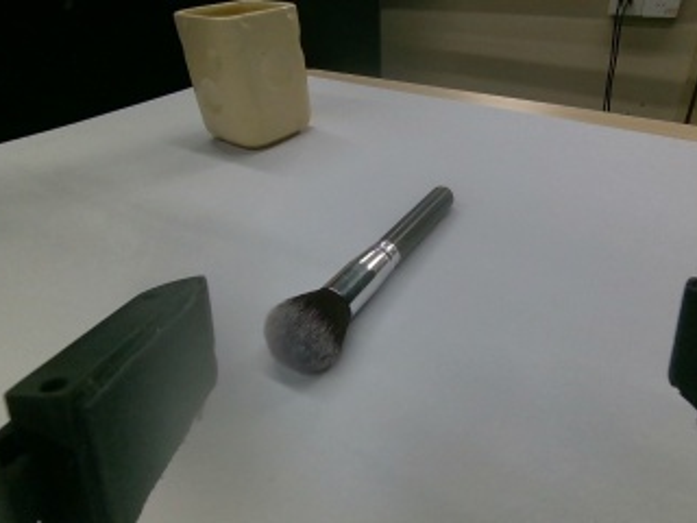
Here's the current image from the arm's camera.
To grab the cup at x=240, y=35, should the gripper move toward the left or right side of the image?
left

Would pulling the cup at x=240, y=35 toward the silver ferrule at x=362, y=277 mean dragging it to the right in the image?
yes

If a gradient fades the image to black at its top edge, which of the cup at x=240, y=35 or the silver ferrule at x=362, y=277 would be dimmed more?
the cup

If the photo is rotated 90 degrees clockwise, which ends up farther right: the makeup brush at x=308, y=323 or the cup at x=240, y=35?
the cup

